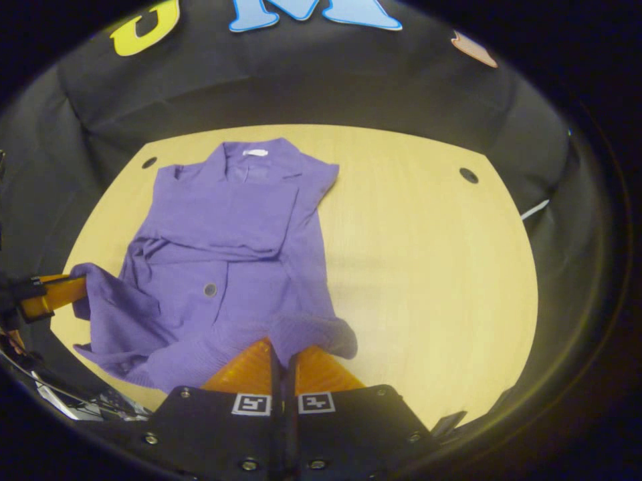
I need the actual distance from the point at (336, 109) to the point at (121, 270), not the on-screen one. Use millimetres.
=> 641 millimetres
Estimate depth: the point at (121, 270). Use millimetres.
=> 251 millimetres
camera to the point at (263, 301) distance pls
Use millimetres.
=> 266 millimetres
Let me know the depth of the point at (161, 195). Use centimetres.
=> 33.6 centimetres
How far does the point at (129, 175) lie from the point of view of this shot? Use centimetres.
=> 45.7 centimetres
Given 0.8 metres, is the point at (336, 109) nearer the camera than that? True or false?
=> true
